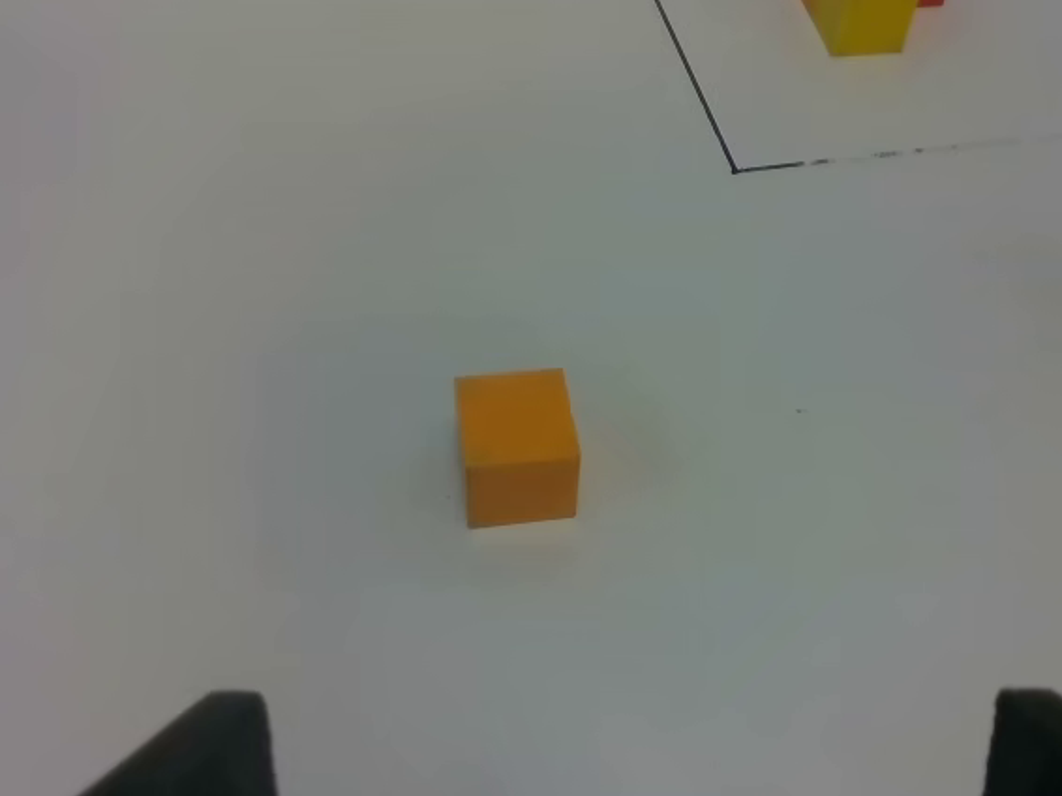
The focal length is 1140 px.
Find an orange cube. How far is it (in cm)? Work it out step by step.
Location: (516, 445)
Opposite edges: (512, 372), (526, 523)
Size in pixels = √((526 - 512)² + (523 - 372)²) = 152 px
Physical size ≈ 5.5 cm
Distance = focal length · physical size / size in pixels = 1140 · 5.5 / 152 = 41.2 cm
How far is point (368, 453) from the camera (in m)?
0.432
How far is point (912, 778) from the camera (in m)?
0.362
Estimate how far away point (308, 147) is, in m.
0.534
